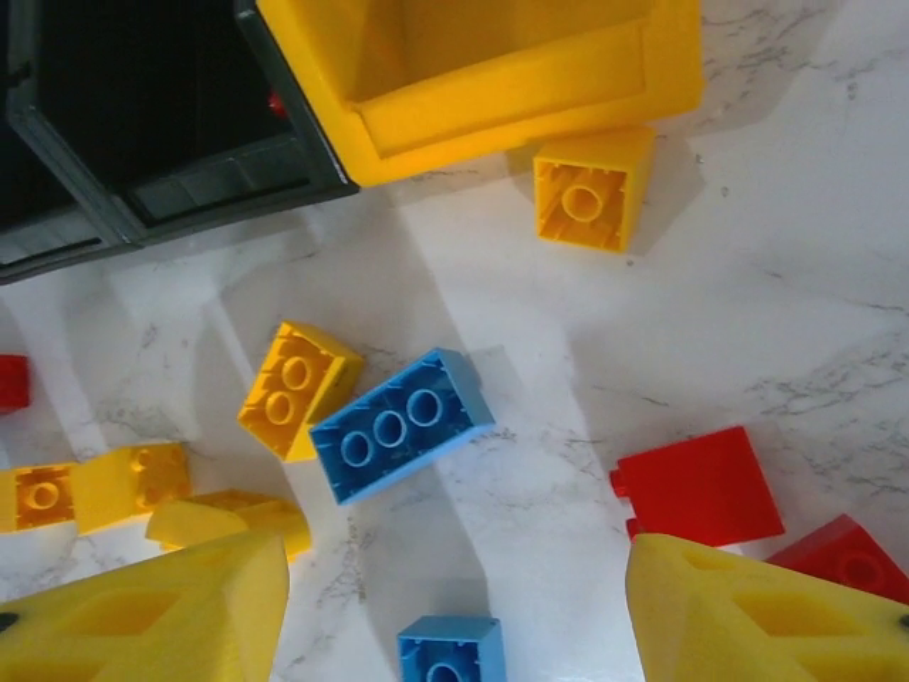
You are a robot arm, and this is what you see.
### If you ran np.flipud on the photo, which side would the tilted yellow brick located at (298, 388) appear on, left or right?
left

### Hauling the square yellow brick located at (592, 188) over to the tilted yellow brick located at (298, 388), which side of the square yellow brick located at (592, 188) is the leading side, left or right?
left

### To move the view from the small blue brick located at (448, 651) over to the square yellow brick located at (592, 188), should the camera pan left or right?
right

